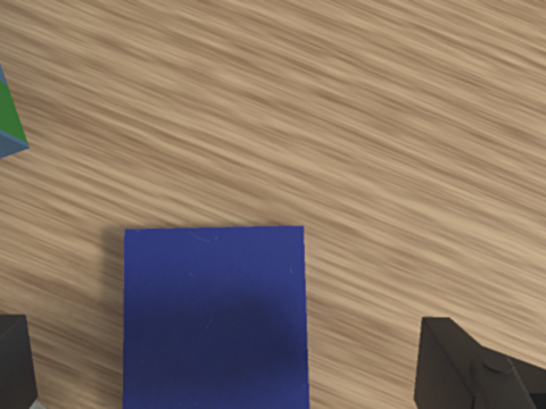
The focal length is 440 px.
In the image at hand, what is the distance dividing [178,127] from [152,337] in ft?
0.20

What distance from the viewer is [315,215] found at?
12.7 cm

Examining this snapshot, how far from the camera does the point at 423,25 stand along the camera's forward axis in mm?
135

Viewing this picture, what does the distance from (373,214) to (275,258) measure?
32mm

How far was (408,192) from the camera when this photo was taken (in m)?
0.13

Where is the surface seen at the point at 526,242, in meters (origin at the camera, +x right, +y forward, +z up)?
(0.075, 0.130, -0.011)

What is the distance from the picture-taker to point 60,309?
12.1 centimetres

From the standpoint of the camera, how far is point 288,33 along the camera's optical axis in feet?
0.43

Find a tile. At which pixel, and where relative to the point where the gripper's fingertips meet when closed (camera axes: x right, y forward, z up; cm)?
(215, 318), offset (-0.5, 1.9, 0.4)

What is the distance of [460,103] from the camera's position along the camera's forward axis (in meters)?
0.13

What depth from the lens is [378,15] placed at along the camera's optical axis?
13.5 cm

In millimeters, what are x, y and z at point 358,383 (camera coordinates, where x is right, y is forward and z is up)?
(24, 123, -50)

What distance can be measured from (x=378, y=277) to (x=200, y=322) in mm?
52

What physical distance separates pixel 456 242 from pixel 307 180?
47 millimetres

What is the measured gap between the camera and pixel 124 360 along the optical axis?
115mm
